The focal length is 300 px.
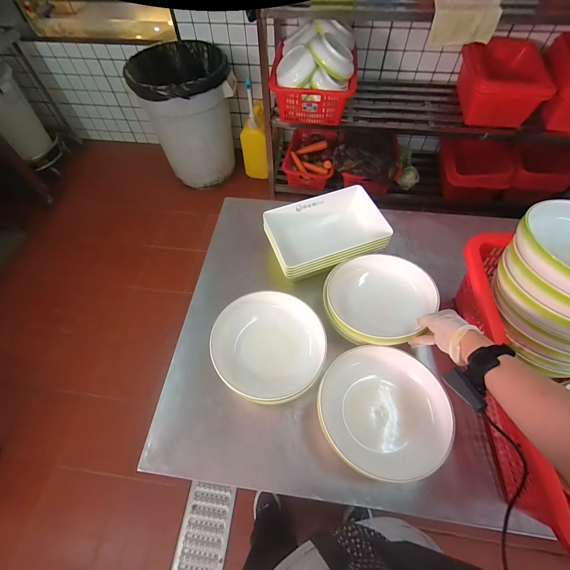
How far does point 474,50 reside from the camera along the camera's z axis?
4.803 feet

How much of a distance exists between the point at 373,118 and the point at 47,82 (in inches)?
87.82

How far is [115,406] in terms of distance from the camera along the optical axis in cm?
147.8

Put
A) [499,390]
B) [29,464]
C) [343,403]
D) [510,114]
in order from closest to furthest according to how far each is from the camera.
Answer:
[499,390]
[343,403]
[29,464]
[510,114]

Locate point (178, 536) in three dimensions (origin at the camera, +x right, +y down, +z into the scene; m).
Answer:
(-0.409, 0.966, 1.152)

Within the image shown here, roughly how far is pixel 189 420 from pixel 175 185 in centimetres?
192.5

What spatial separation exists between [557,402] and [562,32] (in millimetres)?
2105

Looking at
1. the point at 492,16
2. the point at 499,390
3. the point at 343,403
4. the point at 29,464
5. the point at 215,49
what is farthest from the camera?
the point at 215,49

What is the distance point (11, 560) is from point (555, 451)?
5.890ft

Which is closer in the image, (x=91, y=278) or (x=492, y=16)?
(x=492, y=16)

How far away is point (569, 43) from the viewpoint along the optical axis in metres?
1.39

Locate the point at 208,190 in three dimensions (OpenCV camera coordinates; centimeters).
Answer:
(-55.5, -67.7, 217.0)

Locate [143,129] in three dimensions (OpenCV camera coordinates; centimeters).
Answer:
(-110.7, -120.8, 235.3)

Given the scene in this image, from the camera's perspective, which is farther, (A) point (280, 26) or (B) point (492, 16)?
(A) point (280, 26)

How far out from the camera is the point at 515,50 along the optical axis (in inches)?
56.54

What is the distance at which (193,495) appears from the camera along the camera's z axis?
1.21 m

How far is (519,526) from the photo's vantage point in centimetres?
56.5

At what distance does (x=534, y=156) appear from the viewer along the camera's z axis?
161.1 cm

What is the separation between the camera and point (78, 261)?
1.96 m

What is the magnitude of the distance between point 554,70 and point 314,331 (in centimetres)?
183.2

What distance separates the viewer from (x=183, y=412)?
0.67 meters

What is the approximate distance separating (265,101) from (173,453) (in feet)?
5.25

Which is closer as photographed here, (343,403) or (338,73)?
(343,403)
